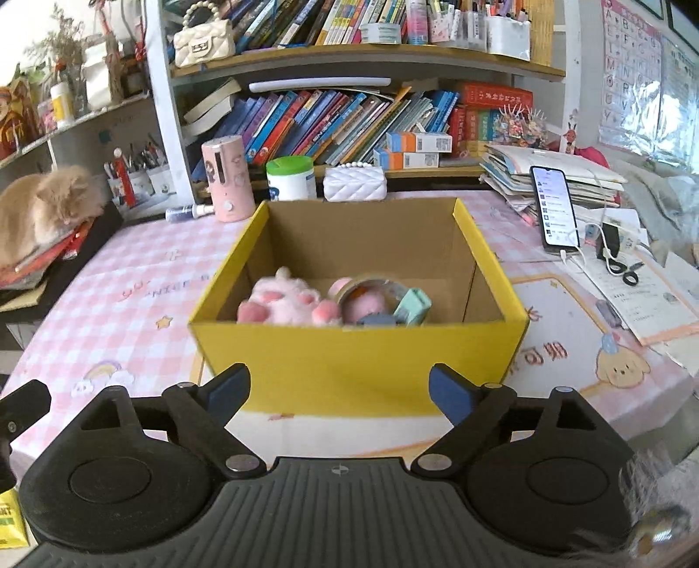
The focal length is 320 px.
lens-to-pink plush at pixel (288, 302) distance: 26.5 cm
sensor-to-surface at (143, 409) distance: 7.7 cm
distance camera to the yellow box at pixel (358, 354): 22.4 cm
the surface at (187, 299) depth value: 44.6 cm
